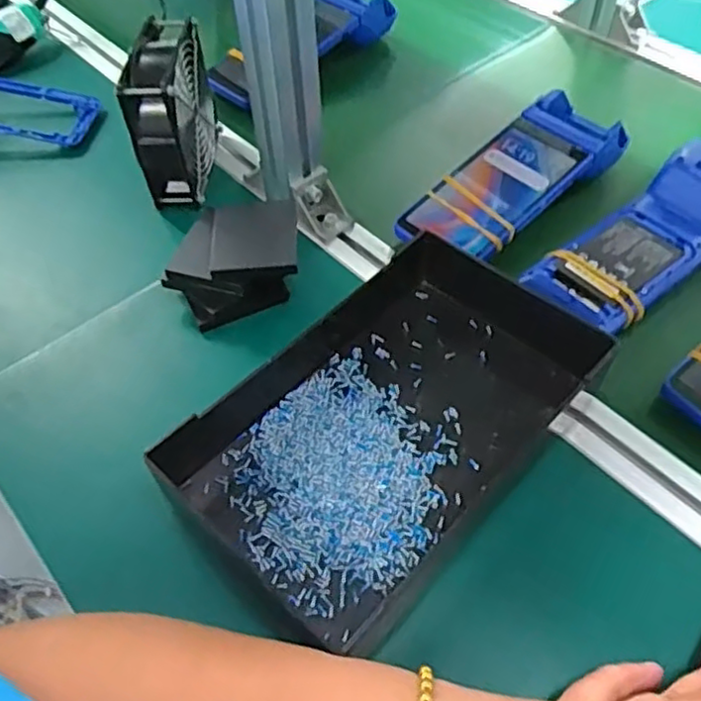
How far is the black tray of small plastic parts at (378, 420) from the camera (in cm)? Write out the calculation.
Edge pixels: (280, 616), (577, 319)
Physical size ≈ 27.1 cm
Size in the image = √((577 − 280)² + (616 − 319)²) = 420 px
Focal length ≈ 680 px
Depth = focal length × physical size / size in the image = 680 × 27.1 / 420 = 43.9 cm
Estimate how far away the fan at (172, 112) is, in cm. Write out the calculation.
Edge pixels: (151, 15), (194, 207)
Physical size ≈ 17.1 cm
Size in the image = √((194 − 151)² + (207 − 15)²) = 197 px
Depth = focal length × physical size / size in the image = 680 × 17.1 / 197 = 59.0 cm
